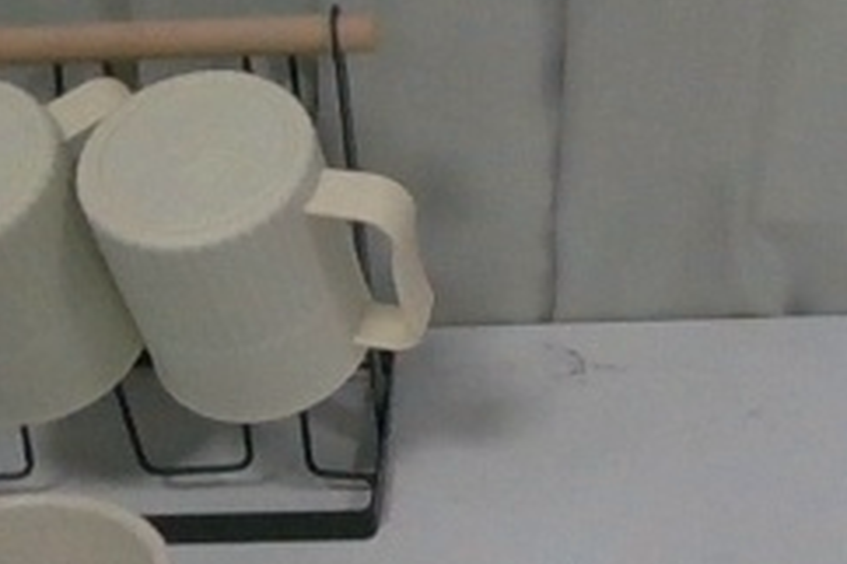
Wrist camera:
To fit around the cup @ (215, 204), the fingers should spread 0.088 meters.
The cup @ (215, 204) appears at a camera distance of 0.420 meters.
